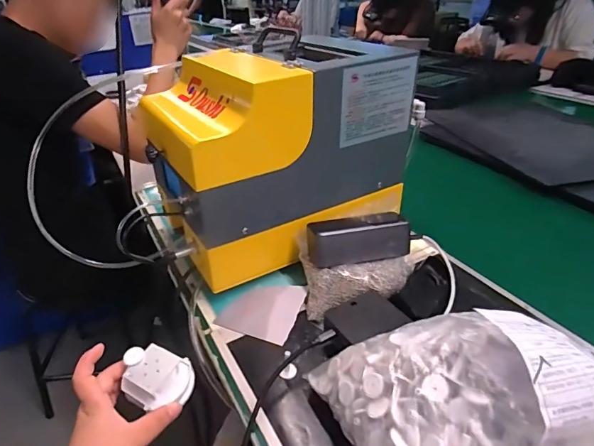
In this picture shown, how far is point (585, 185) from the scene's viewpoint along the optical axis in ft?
2.606

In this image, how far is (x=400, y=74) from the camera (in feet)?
1.774

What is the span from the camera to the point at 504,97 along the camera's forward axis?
4.092ft

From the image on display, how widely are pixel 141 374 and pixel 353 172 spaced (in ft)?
1.227

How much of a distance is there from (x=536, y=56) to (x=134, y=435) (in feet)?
6.539

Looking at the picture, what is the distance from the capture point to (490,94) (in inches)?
50.06

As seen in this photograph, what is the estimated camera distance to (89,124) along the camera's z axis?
0.876 m

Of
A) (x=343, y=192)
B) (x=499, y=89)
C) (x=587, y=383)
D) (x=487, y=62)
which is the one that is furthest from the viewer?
(x=487, y=62)

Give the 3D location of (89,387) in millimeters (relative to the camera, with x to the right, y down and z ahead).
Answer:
(-196, 156, 365)

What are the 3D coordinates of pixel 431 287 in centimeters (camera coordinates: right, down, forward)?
(18.0, 8.8, 56.4)

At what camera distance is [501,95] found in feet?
4.139

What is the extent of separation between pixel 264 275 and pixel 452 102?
0.965 meters

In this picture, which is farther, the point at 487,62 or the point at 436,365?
the point at 487,62

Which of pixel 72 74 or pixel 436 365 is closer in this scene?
pixel 436 365

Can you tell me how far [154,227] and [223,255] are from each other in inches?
10.26

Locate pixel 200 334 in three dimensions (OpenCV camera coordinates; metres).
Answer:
(-0.125, 0.143, 0.509)

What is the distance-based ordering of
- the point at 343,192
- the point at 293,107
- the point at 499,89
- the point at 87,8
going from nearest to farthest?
the point at 293,107 < the point at 343,192 < the point at 87,8 < the point at 499,89

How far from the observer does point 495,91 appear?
1.275m

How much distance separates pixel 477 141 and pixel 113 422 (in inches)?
37.59

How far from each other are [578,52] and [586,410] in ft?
6.165

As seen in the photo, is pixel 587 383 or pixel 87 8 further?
pixel 87 8

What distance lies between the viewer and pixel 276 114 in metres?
0.460

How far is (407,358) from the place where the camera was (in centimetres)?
35.3
